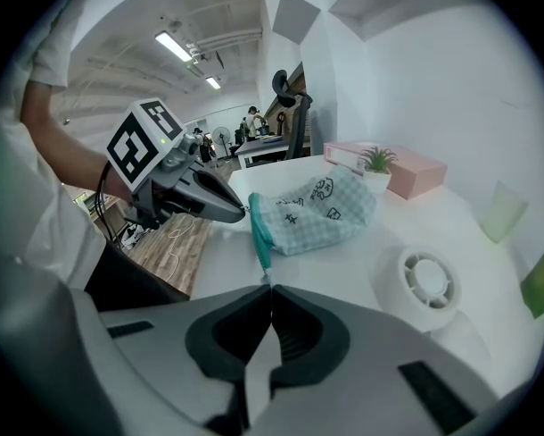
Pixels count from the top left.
Using depth, how far is the point at (189, 187) from the point at (184, 287) in cm? Just the number.
Answer:
142
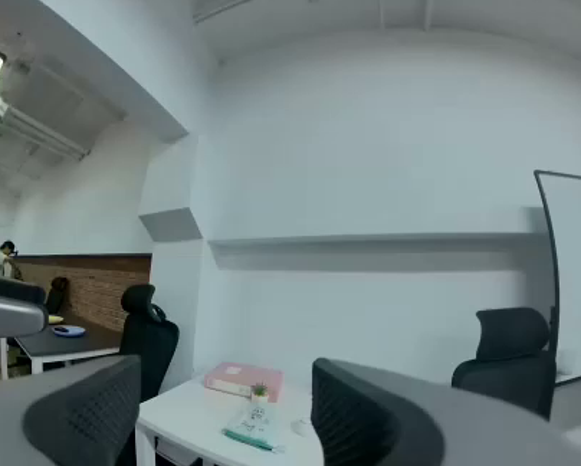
Using depth, how far is the point at (197, 213) from the point at (357, 81) in cm? Just the number.
Answer:
124
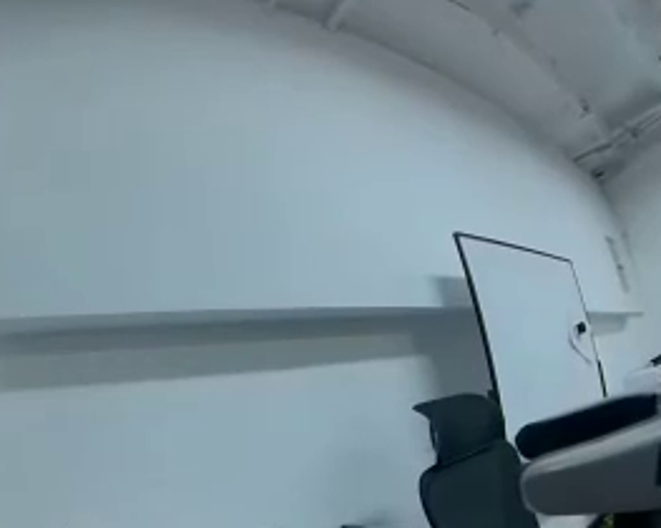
Using depth, how far is the point at (446, 189) from the point at (144, 152) in cm? Just the number.
Answer:
134
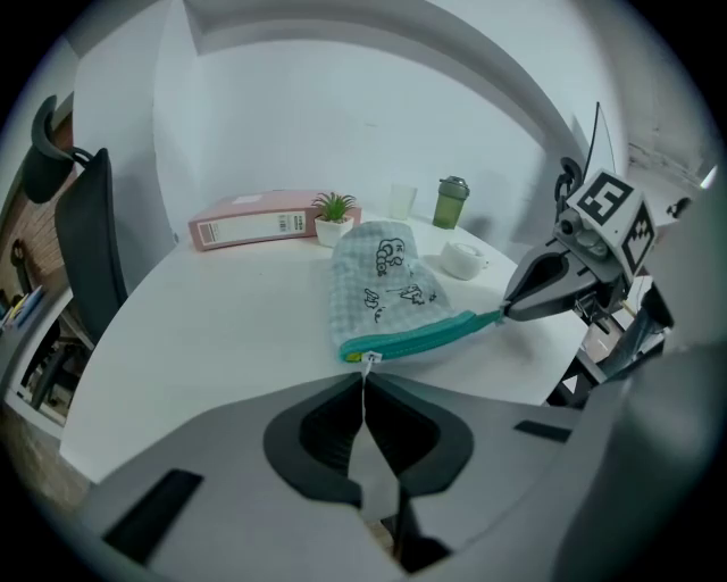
Using depth, how far is the point at (450, 181) from the point at (517, 318) in cm? Just the number.
Answer:
43
